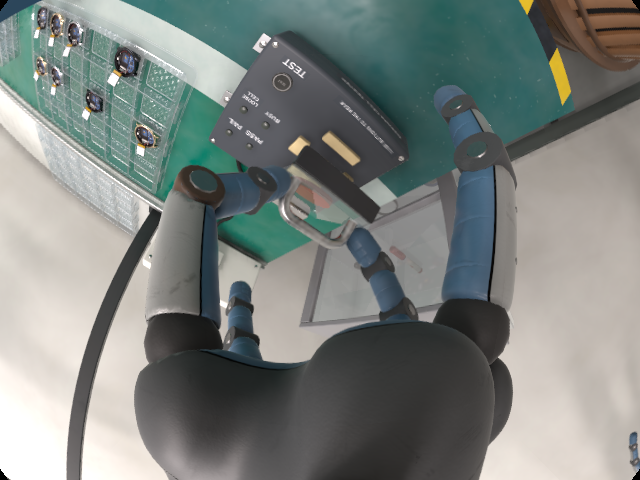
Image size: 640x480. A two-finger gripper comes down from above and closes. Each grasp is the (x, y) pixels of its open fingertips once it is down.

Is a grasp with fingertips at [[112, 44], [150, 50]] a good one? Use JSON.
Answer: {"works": false, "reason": "slips"}

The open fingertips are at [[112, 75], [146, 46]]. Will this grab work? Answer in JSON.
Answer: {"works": true}

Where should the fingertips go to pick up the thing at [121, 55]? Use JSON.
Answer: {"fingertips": [[121, 37], [138, 83]]}

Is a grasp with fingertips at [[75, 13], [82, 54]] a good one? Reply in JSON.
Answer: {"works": true}

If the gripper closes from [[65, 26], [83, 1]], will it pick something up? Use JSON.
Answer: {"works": false, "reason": "misses"}

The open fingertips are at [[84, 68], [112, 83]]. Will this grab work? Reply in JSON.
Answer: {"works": false, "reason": "misses"}

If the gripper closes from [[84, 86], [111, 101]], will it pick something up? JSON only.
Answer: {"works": true}

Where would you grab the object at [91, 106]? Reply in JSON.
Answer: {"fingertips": [[90, 83], [97, 116]]}

